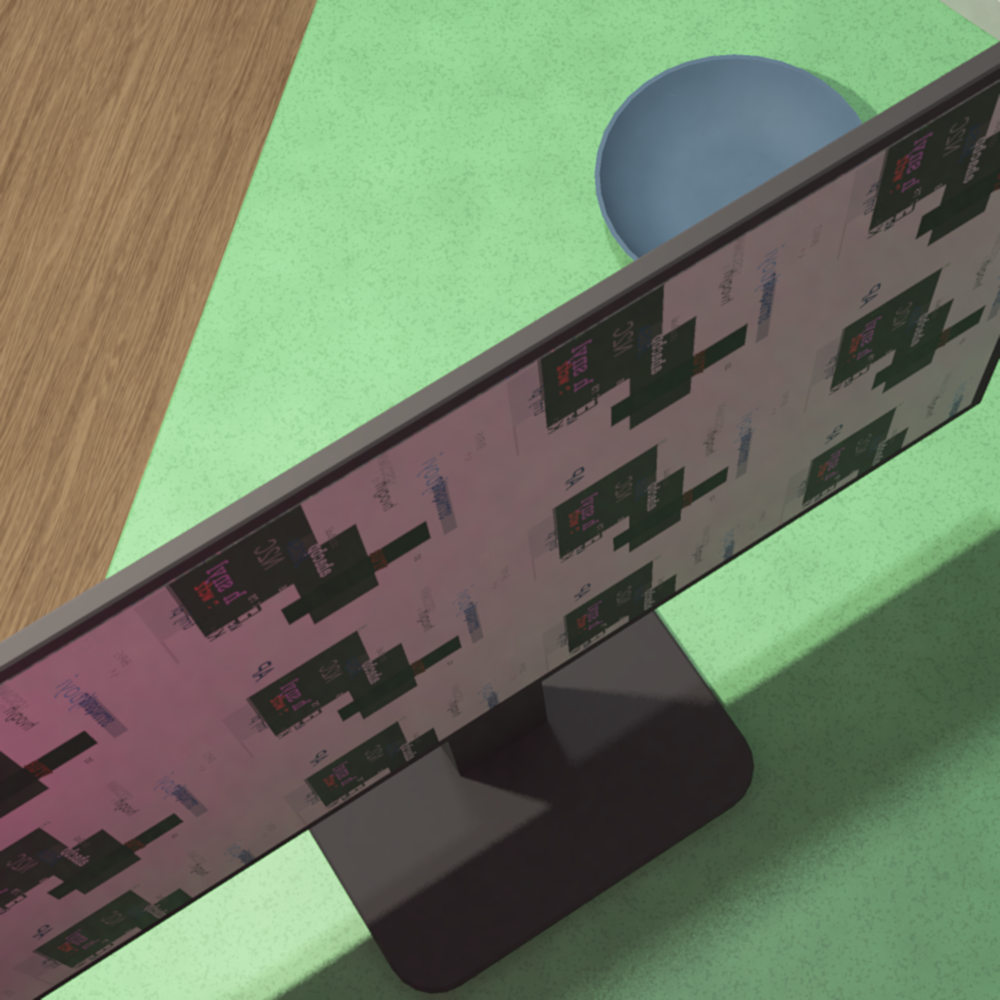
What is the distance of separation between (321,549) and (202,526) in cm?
5.8

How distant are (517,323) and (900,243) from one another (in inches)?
17.53

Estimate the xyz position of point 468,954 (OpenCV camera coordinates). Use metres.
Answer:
(-0.016, 0.233, 0.967)

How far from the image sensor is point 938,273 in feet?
2.40

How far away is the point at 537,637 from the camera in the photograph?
831 millimetres

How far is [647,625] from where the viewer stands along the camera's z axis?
102.4 centimetres

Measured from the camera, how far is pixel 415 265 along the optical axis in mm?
1123

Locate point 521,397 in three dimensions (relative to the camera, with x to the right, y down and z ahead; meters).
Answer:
(0.007, -0.033, 0.600)

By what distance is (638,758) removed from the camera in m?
1.00

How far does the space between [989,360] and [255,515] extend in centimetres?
44.3

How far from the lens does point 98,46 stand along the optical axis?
77.00 inches

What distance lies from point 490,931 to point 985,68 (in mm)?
539

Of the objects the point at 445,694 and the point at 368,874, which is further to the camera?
the point at 368,874

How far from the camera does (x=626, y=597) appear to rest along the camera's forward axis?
0.86 metres

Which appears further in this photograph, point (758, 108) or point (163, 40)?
point (163, 40)

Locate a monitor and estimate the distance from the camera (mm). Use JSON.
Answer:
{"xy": [501, 582], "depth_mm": 740}

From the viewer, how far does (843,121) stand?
1.11 m

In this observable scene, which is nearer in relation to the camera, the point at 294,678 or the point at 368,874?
the point at 294,678
